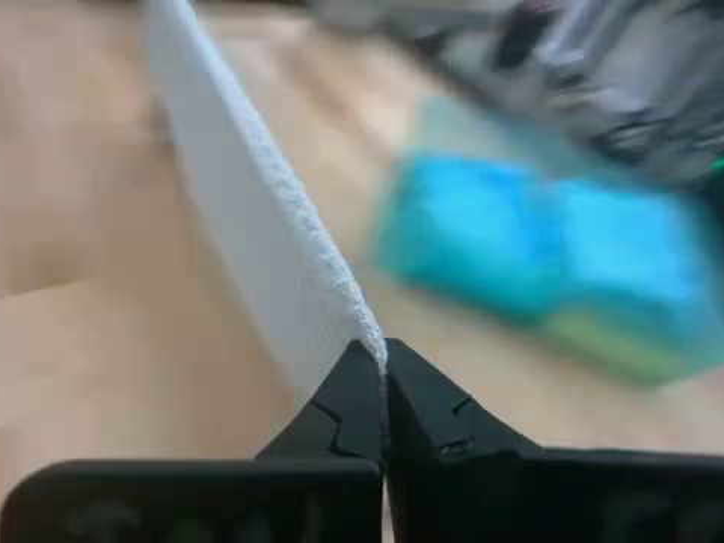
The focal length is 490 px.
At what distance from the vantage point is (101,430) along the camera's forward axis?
0.721 ft

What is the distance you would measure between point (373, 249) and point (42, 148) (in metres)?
0.250

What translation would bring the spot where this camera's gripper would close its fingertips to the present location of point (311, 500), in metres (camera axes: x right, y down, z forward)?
(-0.005, -0.003, -0.074)

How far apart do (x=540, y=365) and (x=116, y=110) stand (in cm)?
38.3

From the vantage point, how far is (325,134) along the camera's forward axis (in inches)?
18.46

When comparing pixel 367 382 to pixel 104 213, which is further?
pixel 104 213

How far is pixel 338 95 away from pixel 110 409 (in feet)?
1.346

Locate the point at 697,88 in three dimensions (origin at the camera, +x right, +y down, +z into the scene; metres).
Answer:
(1.818, -0.998, 2.818)

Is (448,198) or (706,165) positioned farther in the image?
(706,165)

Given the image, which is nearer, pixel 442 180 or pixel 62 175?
pixel 62 175

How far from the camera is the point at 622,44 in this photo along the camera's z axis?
3.300 meters

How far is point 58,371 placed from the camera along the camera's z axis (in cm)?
23.0

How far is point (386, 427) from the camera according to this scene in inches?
3.37

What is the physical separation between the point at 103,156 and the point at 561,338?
356 millimetres

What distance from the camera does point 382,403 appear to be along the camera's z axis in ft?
0.283

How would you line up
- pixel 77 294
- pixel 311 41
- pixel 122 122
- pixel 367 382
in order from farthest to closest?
pixel 311 41 → pixel 122 122 → pixel 77 294 → pixel 367 382

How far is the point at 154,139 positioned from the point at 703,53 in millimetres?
3385

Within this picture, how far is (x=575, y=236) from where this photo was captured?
0.376 metres

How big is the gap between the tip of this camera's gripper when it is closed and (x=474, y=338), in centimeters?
25.3

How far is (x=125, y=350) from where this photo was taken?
0.251m

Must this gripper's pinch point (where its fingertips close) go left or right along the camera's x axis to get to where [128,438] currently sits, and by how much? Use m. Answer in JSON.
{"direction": "left", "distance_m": 0.111}

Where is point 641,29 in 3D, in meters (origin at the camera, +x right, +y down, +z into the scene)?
(1.728, -1.505, 3.187)

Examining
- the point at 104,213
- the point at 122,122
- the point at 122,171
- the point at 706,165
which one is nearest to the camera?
the point at 104,213

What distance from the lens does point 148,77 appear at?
43.4 cm

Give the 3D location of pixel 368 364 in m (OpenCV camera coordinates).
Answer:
(0.001, 0.017, 0.091)

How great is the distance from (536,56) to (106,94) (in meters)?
3.913

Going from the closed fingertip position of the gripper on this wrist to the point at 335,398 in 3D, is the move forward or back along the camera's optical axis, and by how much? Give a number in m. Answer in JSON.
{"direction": "back", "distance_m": 0.035}
